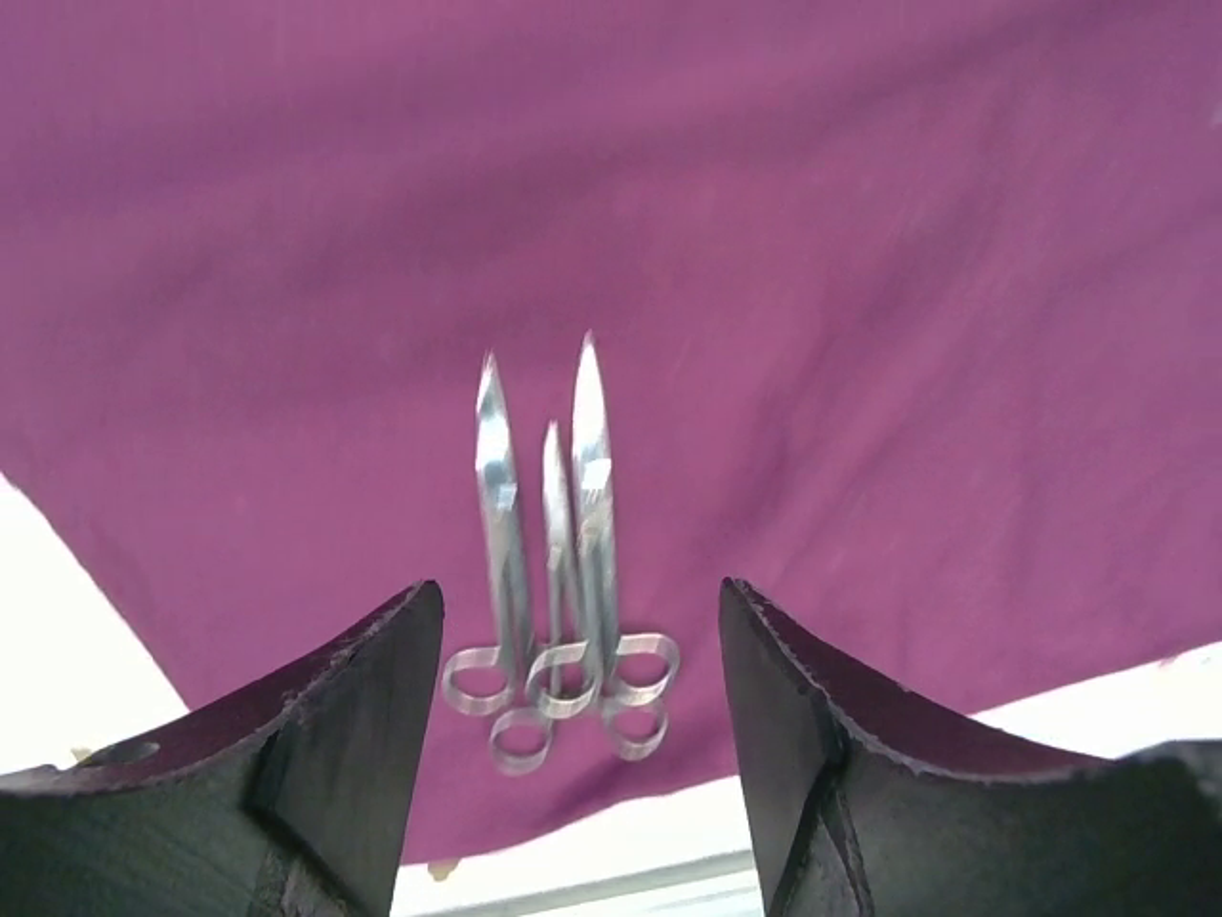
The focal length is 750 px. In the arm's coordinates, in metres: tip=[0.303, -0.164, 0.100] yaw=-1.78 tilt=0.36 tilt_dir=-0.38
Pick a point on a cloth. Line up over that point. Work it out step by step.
Cloth: pixel (884, 253)
Going straight down, the gripper lands at: (574, 413)
Offset right in the image ~ 0.086 m
Offset up in the image ~ 0.047 m
Image right, in the arm's axes = (cos(yaw), sin(yaw)) = (cos(-1.78), sin(-1.78)) = (-0.208, -0.978)
Image up, in the arm's axes = (-sin(yaw), cos(yaw)) = (0.978, -0.208)
Move = offset right * image right + offset up * image up = 0.086 * (-0.208, -0.978) + 0.047 * (0.978, -0.208) = (0.028, -0.094) m
Goal = tip + move = (0.303, -0.164) + (0.028, -0.094) = (0.331, -0.258) m
Length of the move = sqrt(0.028**2 + (-0.094)**2) = 0.098 m
Lined up already (within 0.02 m)? 0.098 >= 0.02, so no
